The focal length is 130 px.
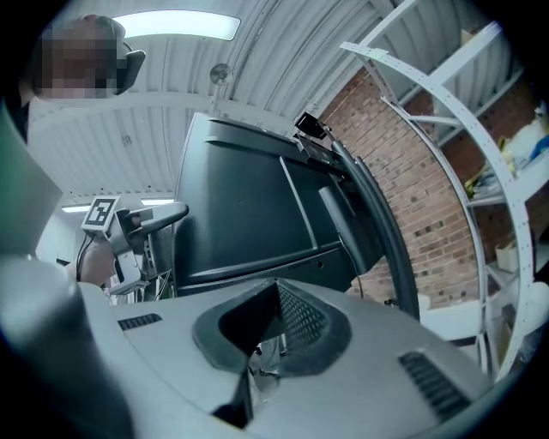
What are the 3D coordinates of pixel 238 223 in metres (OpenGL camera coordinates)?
(-0.071, -0.012, -0.241)

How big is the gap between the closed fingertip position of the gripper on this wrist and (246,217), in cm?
16.5

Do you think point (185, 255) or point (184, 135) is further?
point (184, 135)

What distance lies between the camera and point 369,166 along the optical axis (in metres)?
0.92

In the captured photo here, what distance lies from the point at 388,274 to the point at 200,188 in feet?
4.32

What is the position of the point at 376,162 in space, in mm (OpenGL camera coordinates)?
(829, 451, -866)

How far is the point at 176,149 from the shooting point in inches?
60.22

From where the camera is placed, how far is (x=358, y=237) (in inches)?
14.59

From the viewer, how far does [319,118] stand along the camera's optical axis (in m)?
1.30

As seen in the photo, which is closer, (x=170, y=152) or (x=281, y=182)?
(x=281, y=182)

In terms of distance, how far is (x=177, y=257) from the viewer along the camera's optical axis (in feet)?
0.56

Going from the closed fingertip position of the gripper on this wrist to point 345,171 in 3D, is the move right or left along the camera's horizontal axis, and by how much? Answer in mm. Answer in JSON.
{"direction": "right", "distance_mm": 273}

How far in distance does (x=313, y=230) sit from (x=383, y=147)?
1081 millimetres

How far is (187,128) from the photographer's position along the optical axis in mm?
1313

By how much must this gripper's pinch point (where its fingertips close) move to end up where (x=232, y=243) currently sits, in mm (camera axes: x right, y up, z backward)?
(-69, 7, -114)

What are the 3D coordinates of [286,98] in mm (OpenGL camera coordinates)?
(140, 1530, -1313)

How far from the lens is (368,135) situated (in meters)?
0.88

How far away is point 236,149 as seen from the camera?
33.1 centimetres

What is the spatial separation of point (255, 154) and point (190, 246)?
29.9 centimetres

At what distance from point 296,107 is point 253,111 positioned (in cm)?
61.2

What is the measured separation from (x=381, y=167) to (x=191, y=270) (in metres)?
1.28

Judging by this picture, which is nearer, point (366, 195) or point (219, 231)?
point (219, 231)

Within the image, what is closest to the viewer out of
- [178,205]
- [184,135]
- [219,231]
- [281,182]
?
[178,205]

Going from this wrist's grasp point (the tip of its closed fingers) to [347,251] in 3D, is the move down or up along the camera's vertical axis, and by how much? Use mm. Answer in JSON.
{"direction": "down", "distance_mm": 50}

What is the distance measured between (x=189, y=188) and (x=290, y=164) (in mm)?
317

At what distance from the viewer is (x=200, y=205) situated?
0.22m

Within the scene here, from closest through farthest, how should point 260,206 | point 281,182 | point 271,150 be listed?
1. point 260,206
2. point 281,182
3. point 271,150
